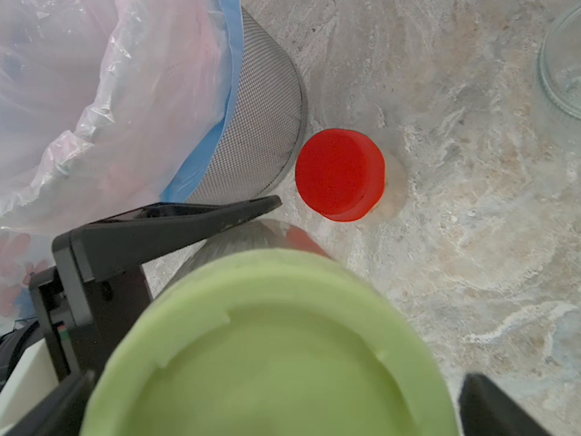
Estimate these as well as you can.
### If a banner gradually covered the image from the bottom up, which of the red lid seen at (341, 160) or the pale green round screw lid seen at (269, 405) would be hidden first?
the pale green round screw lid

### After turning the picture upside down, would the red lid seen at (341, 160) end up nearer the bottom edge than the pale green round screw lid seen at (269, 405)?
yes

